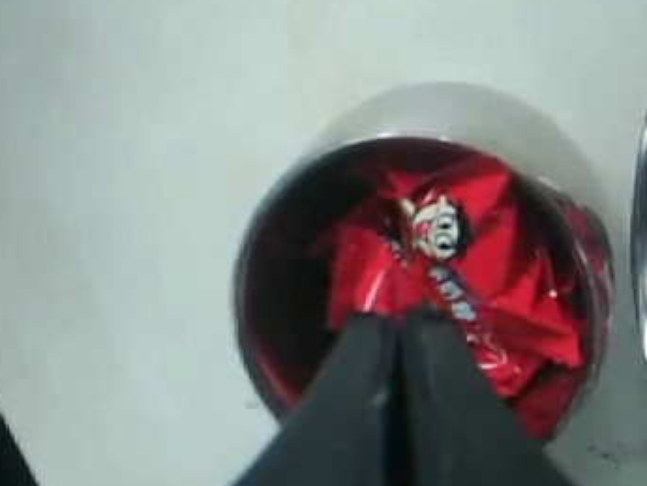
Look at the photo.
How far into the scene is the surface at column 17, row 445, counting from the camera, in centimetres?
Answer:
~29.3 centimetres
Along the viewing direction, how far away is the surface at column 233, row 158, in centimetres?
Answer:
~25.0 centimetres
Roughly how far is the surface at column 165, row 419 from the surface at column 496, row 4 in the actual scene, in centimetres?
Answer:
~14.8 centimetres
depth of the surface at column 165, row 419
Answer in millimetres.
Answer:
~275 millimetres
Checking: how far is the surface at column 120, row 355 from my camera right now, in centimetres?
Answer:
~27.4 centimetres
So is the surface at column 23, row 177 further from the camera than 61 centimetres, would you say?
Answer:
No
